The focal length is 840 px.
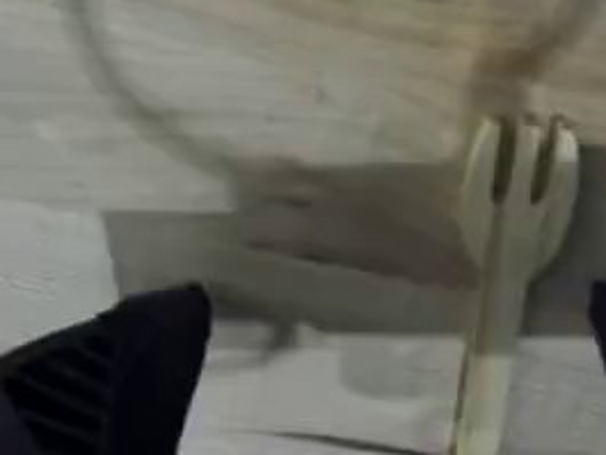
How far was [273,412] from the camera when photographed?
0.23 m

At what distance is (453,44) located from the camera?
0.17 meters

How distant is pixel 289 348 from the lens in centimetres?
21.9

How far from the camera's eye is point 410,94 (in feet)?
0.59

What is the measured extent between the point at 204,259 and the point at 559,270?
8.6cm

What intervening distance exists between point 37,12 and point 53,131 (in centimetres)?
2.7

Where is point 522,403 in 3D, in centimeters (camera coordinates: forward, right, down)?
(21.8, 5.9, 4.7)

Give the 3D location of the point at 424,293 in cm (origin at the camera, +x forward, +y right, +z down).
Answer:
(20.5, 3.0, 1.6)

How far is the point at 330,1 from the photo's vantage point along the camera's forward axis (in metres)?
0.17

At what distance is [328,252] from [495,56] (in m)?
0.06

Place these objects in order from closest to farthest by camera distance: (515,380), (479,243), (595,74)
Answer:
(595,74) < (479,243) < (515,380)

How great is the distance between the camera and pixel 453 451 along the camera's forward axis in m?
0.23

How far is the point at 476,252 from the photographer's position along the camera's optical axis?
0.19 m

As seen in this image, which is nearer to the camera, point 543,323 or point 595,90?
point 595,90

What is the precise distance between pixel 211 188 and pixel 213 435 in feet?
0.26

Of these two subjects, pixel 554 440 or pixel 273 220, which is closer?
pixel 273 220

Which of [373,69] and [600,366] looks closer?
[373,69]

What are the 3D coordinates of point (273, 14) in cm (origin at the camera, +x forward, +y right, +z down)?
(17.6, -0.6, -4.4)

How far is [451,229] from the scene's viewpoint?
19.4cm

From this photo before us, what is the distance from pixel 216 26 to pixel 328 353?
8.8cm

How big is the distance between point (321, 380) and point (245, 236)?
47 millimetres

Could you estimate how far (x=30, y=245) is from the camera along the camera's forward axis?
21.4cm

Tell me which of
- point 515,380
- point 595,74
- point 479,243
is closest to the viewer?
point 595,74
